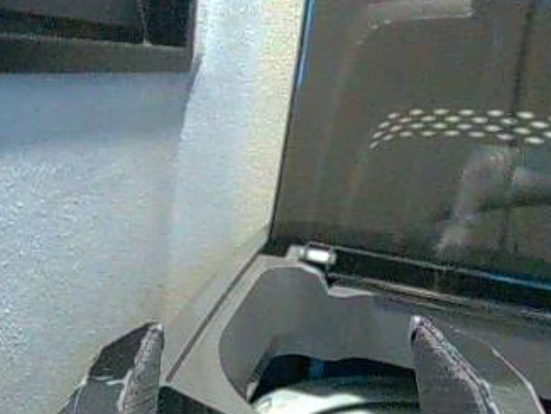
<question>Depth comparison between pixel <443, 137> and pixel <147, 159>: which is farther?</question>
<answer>pixel <147, 159></answer>
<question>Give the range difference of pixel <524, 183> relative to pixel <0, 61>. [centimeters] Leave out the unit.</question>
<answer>19.0</answer>
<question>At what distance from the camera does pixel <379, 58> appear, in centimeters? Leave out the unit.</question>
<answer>62.2</answer>
